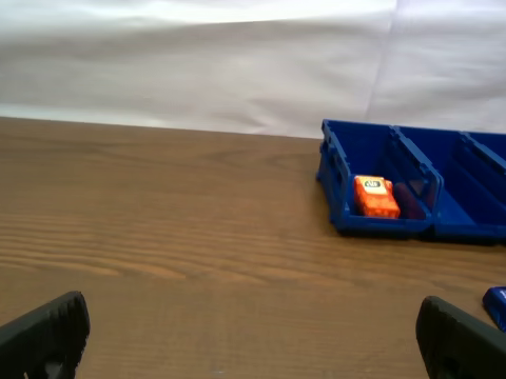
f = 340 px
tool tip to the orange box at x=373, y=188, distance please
approx. 32.9 cm

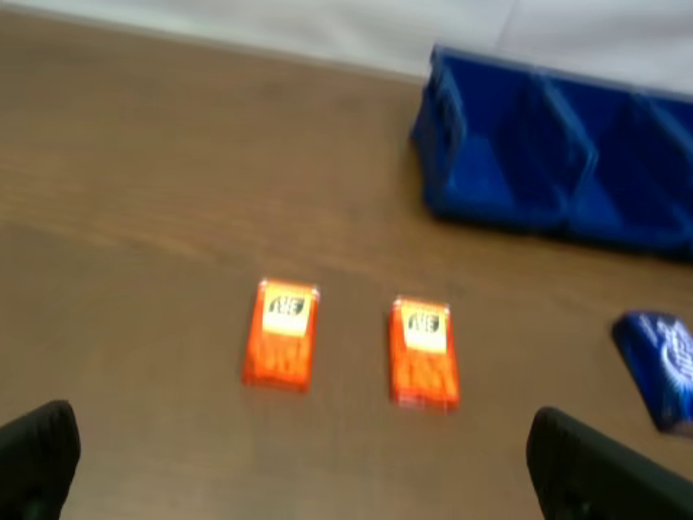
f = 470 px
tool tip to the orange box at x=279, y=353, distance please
approx. 16.9 cm

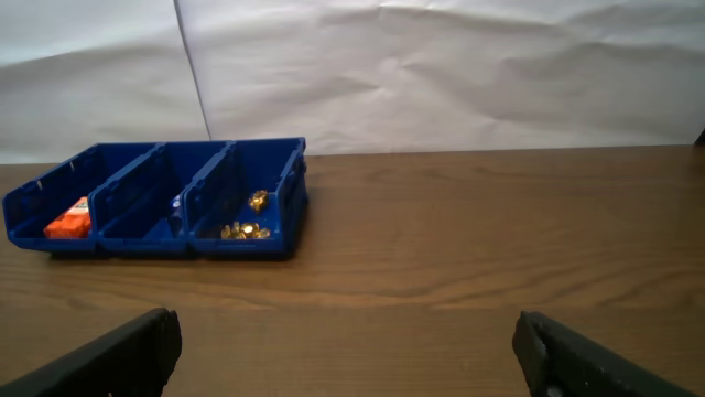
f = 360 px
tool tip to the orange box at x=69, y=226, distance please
approx. 42.0 cm

